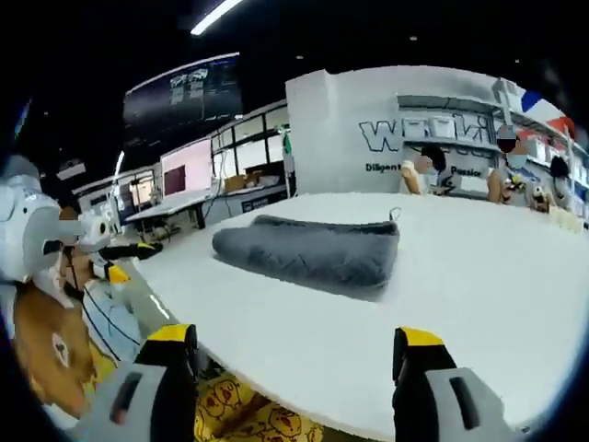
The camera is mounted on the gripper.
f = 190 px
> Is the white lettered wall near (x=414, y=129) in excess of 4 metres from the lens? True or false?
False
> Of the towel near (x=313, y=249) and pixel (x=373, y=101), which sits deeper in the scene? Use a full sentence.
Of the towel near (x=313, y=249) and pixel (x=373, y=101), the camera is farther from pixel (x=373, y=101).
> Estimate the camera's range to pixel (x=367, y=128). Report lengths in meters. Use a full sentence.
Pixel (x=367, y=128) lies at roughly 2.55 metres from the camera.
